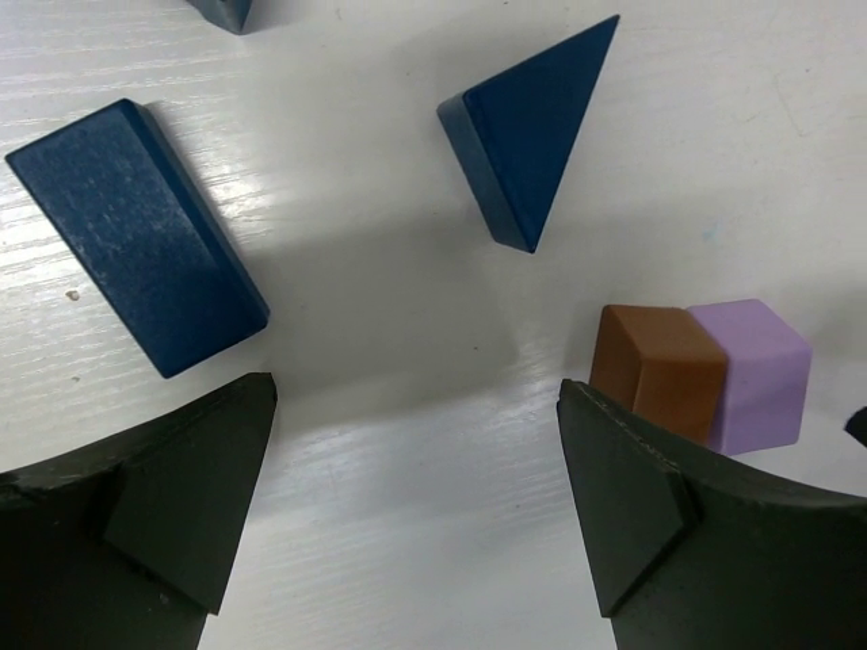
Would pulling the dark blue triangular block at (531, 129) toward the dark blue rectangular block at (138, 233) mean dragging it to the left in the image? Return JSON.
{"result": "yes"}
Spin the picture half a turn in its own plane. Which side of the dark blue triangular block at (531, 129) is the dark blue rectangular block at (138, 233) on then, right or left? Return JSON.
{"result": "right"}
